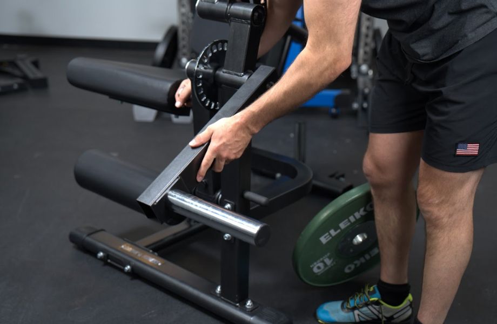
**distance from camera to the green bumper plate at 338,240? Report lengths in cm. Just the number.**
298.0

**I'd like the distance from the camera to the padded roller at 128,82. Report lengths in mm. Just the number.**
2978

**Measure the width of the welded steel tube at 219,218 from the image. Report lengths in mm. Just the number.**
54

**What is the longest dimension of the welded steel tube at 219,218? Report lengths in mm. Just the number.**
275

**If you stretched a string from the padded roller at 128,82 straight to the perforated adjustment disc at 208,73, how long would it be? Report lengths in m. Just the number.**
0.477

